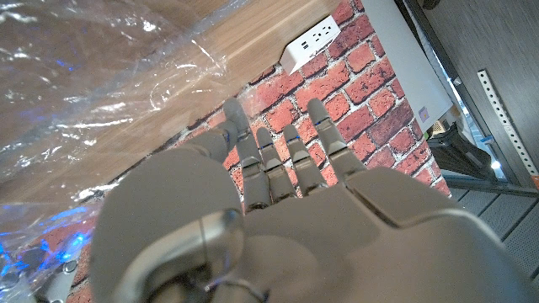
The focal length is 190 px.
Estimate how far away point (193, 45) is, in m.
0.224
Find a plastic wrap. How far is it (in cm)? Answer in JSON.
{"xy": [104, 61], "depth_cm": 16.6}
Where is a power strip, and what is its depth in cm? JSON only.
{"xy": [301, 50], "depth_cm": 42.9}
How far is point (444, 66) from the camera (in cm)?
130.6
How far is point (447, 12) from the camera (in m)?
1.145
